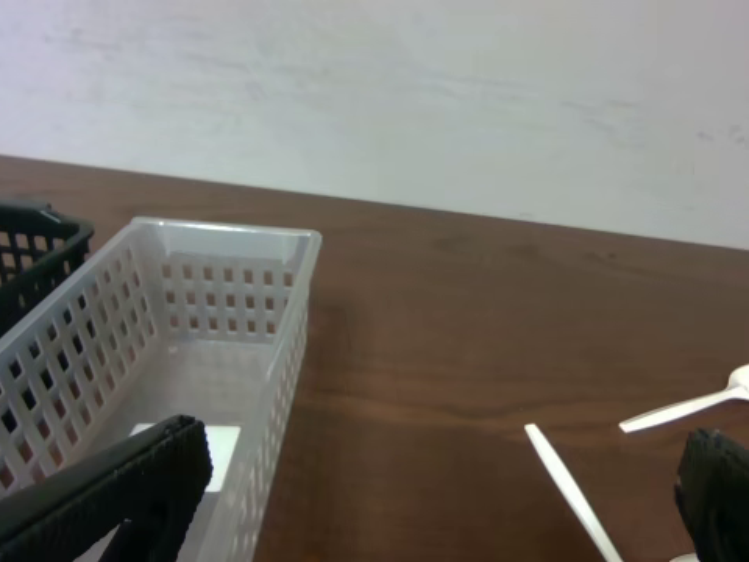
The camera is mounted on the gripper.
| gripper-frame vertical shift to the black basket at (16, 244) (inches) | 2 down |
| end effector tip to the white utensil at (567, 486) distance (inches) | 9 |
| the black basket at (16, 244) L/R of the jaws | left |
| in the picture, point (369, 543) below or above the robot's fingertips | below |
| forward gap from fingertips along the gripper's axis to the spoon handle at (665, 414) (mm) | 219 |
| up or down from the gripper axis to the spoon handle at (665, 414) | down |
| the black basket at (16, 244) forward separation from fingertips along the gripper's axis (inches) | 9 |
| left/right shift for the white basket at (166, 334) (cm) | 20 to the left |
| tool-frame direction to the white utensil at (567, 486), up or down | down |
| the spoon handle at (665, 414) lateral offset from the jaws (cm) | 16 to the right |
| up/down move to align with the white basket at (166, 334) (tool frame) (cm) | 12 down |
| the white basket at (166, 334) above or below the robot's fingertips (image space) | above |
